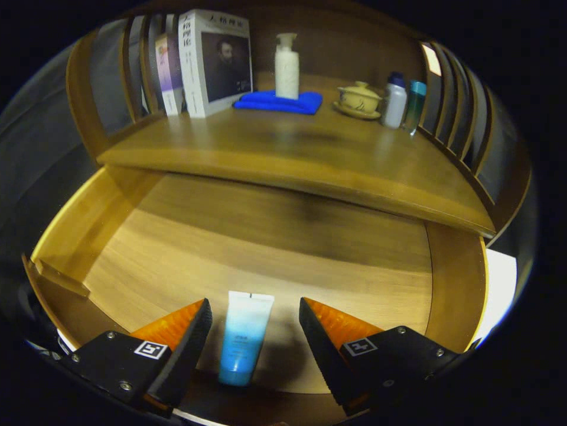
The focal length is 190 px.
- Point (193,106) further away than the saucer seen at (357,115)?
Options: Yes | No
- No
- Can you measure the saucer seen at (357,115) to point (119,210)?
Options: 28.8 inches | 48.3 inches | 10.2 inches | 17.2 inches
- 17.2 inches
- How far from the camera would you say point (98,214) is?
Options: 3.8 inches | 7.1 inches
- 7.1 inches
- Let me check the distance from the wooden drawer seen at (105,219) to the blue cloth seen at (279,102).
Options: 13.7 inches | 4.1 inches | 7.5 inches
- 13.7 inches
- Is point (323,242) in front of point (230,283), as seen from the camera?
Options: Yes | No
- No
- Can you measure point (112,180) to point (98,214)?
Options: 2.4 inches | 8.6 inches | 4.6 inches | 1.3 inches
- 2.4 inches
